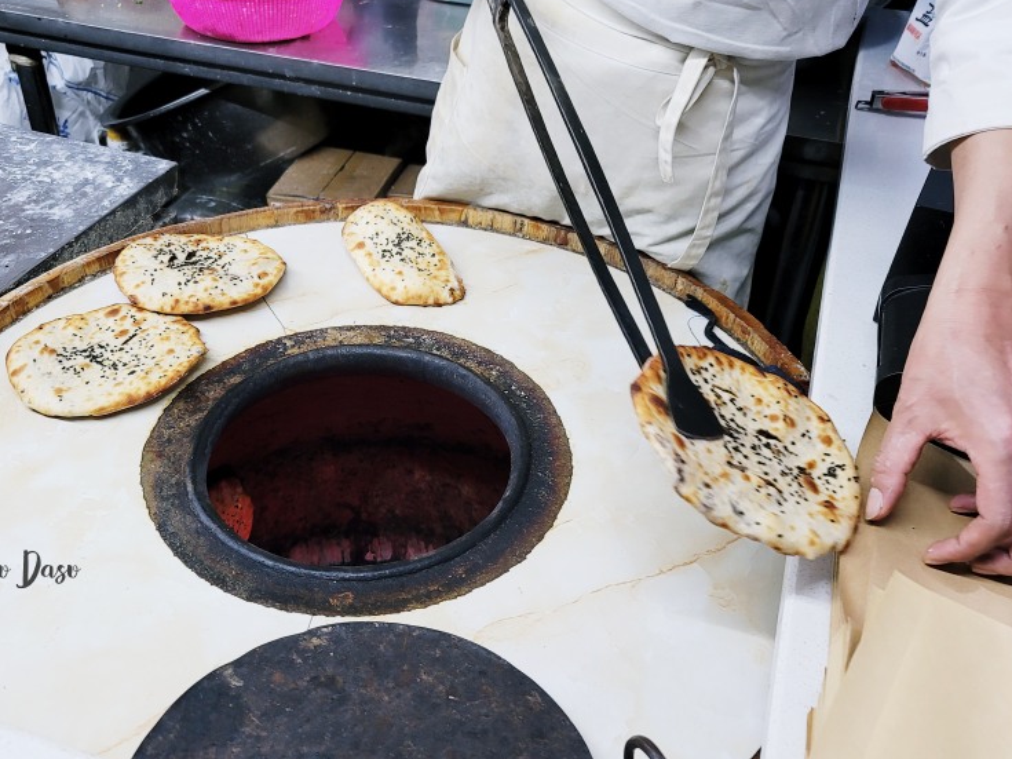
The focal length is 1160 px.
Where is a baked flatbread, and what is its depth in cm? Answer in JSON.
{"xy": [756, 455], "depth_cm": 79.5}
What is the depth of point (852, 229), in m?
1.09
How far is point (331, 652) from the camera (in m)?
0.75
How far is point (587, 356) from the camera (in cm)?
99.4
